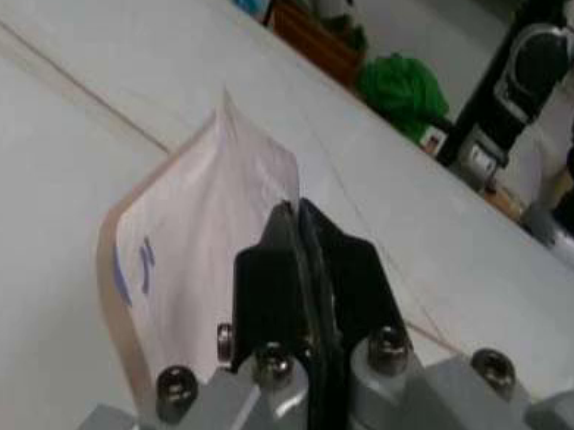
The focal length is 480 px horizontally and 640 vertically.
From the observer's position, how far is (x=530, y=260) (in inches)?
21.16

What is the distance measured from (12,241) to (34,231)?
0.039 ft

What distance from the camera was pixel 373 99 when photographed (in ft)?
6.04

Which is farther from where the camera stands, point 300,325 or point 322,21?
point 322,21

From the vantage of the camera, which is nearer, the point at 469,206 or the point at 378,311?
the point at 378,311

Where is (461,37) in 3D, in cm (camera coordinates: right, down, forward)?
(72.2, -55.5, 205.4)

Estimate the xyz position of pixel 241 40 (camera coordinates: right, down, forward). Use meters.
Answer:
(-0.053, -0.149, 0.541)

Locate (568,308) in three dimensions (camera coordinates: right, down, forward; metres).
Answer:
(0.282, 0.071, 0.500)

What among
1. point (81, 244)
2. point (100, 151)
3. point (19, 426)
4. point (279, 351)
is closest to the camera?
point (279, 351)

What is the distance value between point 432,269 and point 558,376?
0.12 meters

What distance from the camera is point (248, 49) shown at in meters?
0.54

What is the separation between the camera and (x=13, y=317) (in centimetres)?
19.5

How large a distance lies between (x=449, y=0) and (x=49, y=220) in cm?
206.2

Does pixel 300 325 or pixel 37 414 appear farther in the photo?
pixel 37 414

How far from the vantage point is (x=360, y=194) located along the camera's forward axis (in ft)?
1.44

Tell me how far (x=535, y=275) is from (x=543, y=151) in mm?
1700

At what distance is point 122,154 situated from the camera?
30.3 centimetres

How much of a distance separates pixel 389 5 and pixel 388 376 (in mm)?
2174

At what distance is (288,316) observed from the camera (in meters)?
0.10

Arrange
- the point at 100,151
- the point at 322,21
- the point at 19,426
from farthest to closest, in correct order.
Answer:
the point at 322,21
the point at 100,151
the point at 19,426

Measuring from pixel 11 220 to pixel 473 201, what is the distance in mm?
491

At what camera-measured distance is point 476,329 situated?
381 mm

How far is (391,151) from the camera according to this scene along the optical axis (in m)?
0.55
